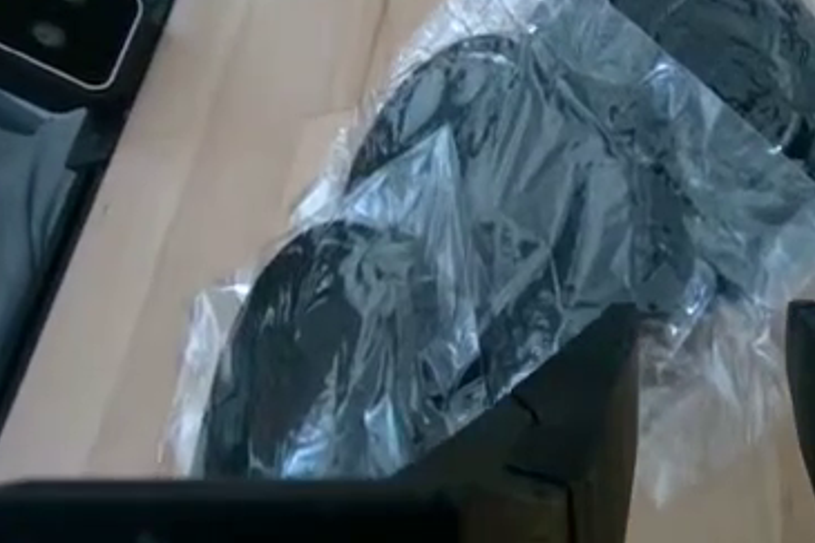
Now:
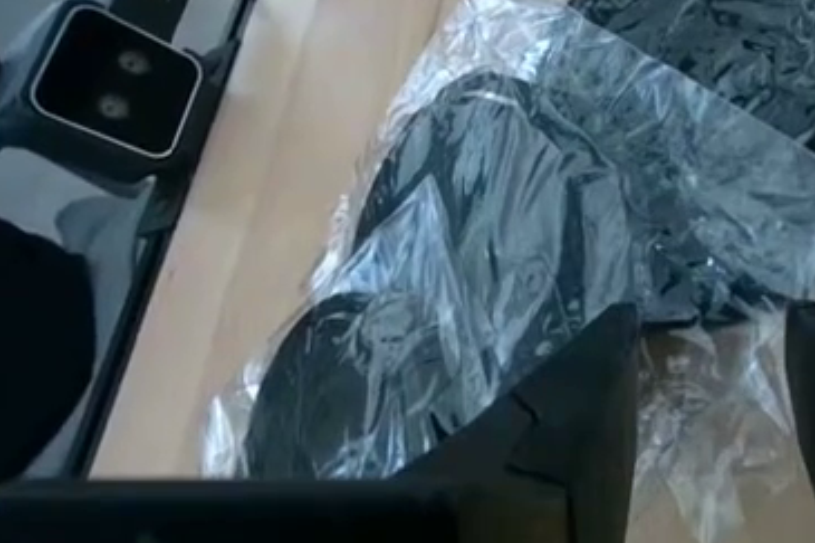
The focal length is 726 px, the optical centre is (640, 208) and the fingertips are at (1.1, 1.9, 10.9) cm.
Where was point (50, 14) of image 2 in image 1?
out of view
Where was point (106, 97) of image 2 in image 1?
[40, 23]
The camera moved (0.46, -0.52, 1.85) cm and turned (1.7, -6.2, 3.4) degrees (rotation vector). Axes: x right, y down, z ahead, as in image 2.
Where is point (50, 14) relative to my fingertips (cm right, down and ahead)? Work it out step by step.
Same point in image 1: out of view, so can't triangulate
Depth: about 23.3 cm
Right of the camera: about -19.2 cm
Down from the camera: about -6.3 cm
Offset = (right, down, depth) - fingertips = (-19.2, -6.3, 23.3) - (1.1, 1.9, 10.9) = (-20.3, -8.2, 12.4) cm
Between the fingers? no
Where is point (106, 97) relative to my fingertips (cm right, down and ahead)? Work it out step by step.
Same point in image 1: (40, 23)
Lens distortion: small
Corrected for the turn = (40, 23) rotated by (-1.7, 6.2, -3.4) degrees = (157, 90)
Disparity in x = 157 - 106 = 51 px
Pixels from centre = 157 - 640 = -483 px
Depth = (focal length * move right - pixels from centre * move ahead) / disparity = (726 * 0.46 - (-483) * 1.85) / 51 = (333.96 - (-893.55)) / 51 = 1227.51 / 51 = 24.1 cm
Right of the camera: about -18.0 cm
Down from the camera: about -3.7 cm
Offset = (right, down, depth) - fingertips = (-18.0, -3.7, 24.1) - (1.1, 1.9, 10.9) = (-19.1, -5.6, 13.2) cm
Between the fingers? no
